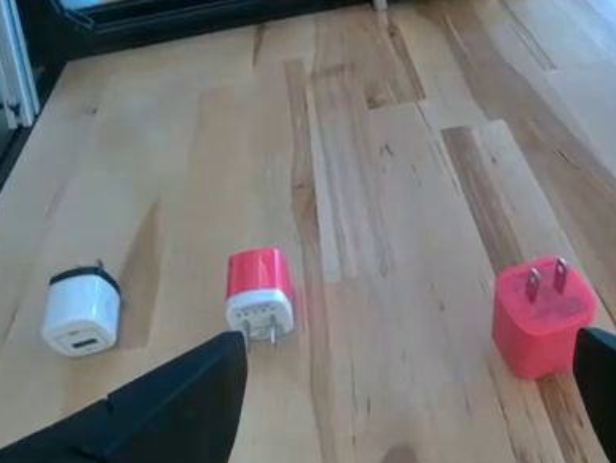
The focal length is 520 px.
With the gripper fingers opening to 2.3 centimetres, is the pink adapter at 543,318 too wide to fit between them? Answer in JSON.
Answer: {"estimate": true}
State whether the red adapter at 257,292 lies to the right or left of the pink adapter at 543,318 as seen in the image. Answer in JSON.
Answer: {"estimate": "left"}
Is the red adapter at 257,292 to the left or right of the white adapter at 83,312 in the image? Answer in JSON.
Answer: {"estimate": "right"}
